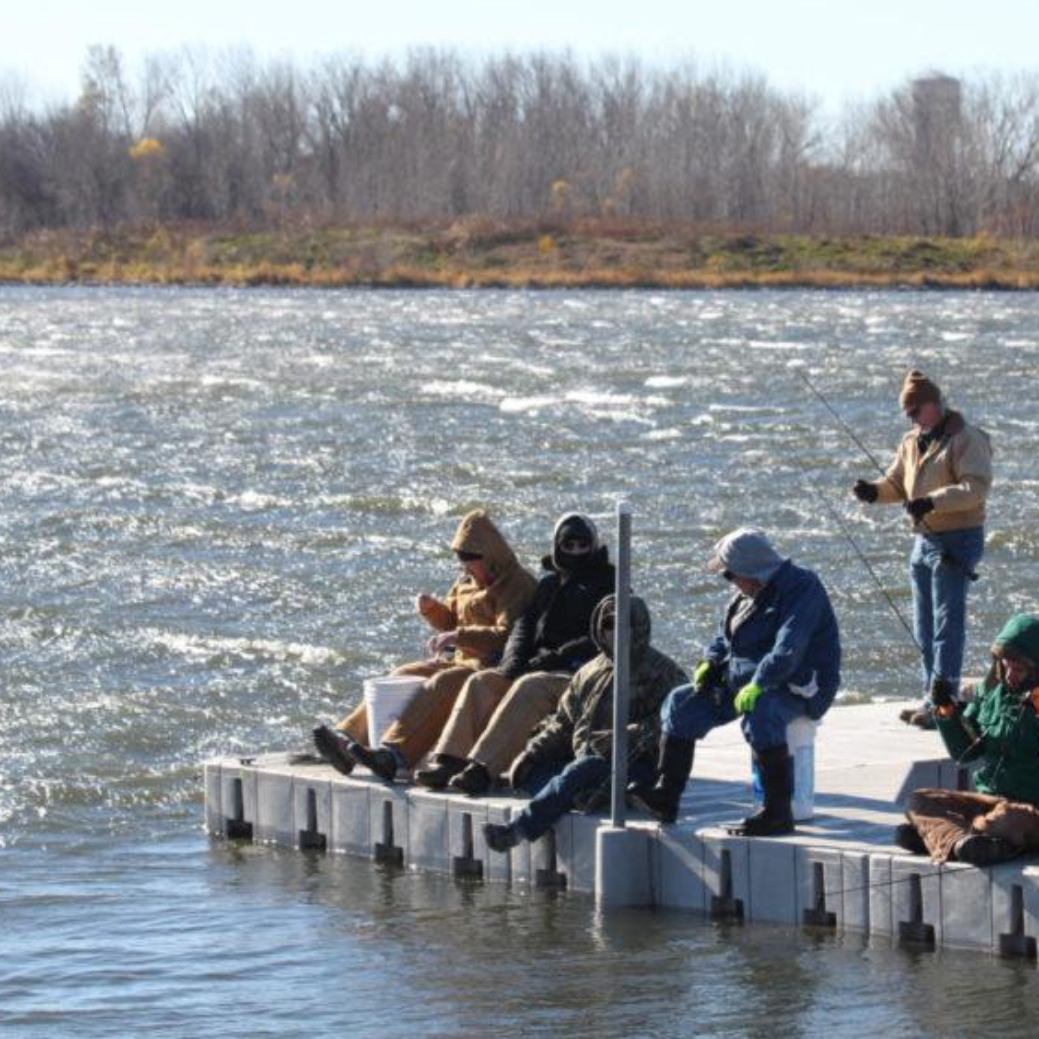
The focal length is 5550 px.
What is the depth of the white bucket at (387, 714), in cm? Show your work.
Endpoints: (417, 675), (369, 746)
Actual size ≈ 33.7 cm
Size in the image = sqrt((417 - 369)^2 + (746 - 675)^2) = 86 px
Distance = focal length * actual size / size in the image = 5550 * 33.7 / 86 = 2174.8 cm
